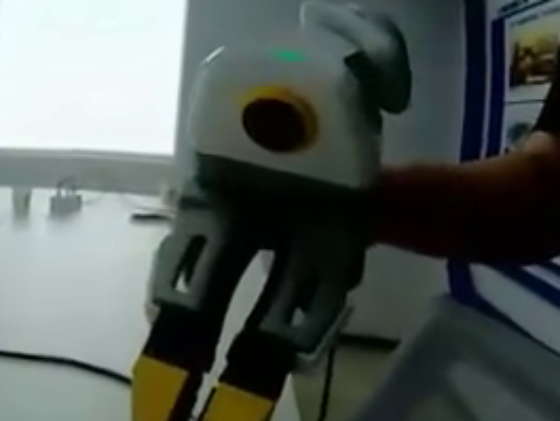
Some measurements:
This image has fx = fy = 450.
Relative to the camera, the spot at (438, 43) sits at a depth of 8.0 ft.
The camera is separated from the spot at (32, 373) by 1.2 ft.
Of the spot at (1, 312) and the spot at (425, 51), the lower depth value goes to the spot at (1, 312).
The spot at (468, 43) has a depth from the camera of 7.4 ft.
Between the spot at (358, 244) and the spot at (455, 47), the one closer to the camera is the spot at (358, 244).
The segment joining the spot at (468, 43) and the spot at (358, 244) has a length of 8.3 ft.
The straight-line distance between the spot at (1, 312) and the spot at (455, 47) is 8.8 ft.
